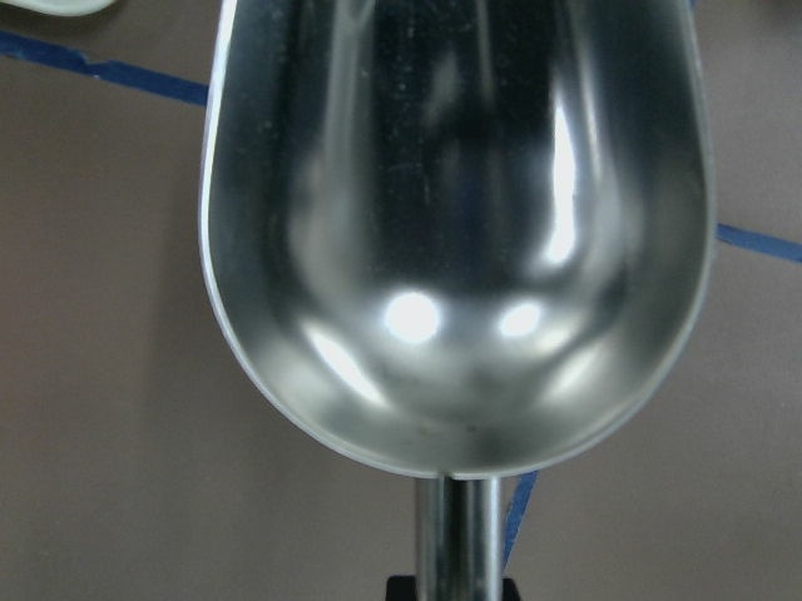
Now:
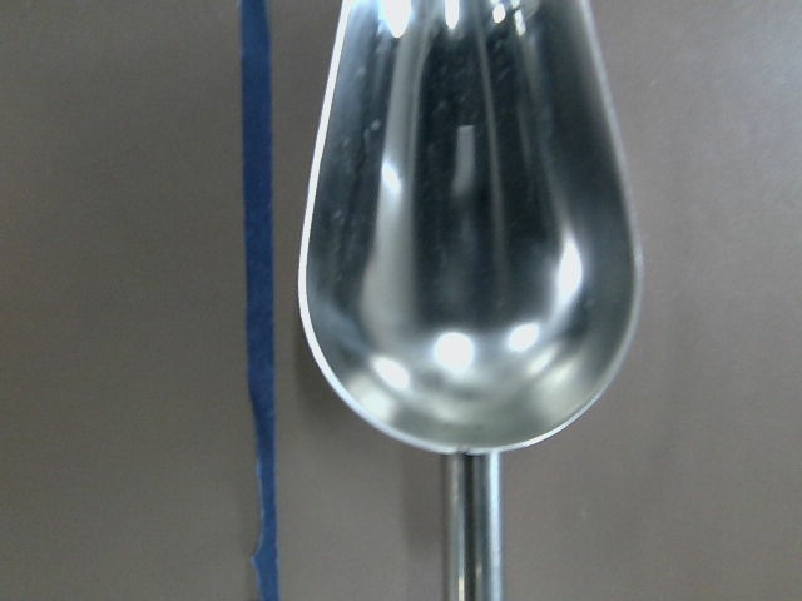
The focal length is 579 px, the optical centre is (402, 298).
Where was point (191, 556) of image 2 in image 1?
out of view
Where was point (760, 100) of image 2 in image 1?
out of view
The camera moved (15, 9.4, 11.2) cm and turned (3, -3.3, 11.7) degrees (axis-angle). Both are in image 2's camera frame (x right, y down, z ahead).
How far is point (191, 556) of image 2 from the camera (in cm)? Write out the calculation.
In image 1: out of view, so can't triangulate
Estimated depth: about 21.7 cm
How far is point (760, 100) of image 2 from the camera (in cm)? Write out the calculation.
In image 1: out of view, so can't triangulate
Estimated depth: about 20.7 cm
